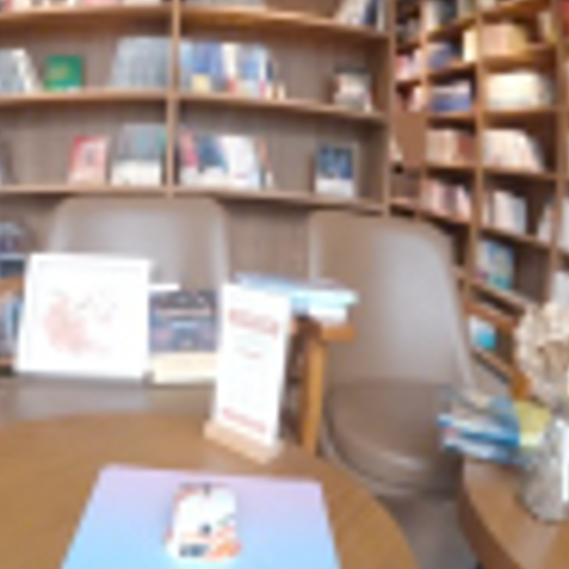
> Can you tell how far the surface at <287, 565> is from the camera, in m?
approximately 0.47m
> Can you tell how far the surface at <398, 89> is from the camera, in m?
approximately 4.37m
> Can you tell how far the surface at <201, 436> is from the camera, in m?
approximately 0.71m
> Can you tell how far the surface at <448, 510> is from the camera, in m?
approximately 1.58m
